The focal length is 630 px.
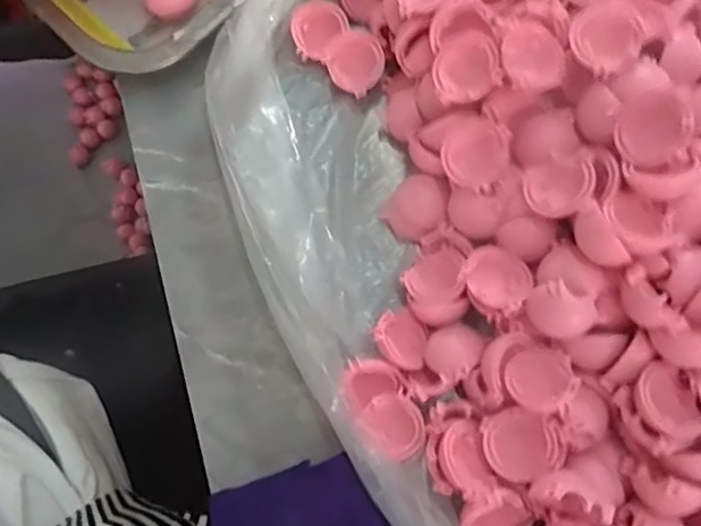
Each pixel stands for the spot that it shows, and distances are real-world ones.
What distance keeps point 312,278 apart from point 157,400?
1.609 ft

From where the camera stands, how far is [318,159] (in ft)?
1.081

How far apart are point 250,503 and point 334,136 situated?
0.609 feet

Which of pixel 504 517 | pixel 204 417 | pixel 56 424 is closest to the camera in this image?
pixel 504 517

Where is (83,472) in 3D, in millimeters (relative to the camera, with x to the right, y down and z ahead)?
(-163, 128, 386)

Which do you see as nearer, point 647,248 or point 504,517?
point 647,248

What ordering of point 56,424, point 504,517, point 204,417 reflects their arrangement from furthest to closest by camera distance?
point 56,424, point 204,417, point 504,517

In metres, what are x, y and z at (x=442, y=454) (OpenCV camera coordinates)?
(0.040, 0.083, 0.275)

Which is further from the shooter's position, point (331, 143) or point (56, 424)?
point (56, 424)

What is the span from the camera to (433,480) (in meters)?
0.275

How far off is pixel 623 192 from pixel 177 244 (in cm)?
21.4

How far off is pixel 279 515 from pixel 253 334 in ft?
0.279

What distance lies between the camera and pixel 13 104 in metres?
0.986

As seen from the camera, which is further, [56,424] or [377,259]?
[56,424]

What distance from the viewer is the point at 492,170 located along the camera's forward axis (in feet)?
0.929

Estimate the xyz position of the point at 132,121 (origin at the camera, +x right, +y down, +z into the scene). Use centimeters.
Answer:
(-11.7, -7.6, 34.0)

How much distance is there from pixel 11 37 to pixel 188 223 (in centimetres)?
80.0

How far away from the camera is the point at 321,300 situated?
302 mm

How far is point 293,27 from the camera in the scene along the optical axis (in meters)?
0.329

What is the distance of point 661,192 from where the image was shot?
252 mm

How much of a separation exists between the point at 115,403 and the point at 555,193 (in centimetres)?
59.5

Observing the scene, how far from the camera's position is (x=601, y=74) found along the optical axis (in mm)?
265

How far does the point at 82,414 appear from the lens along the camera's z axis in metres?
0.417
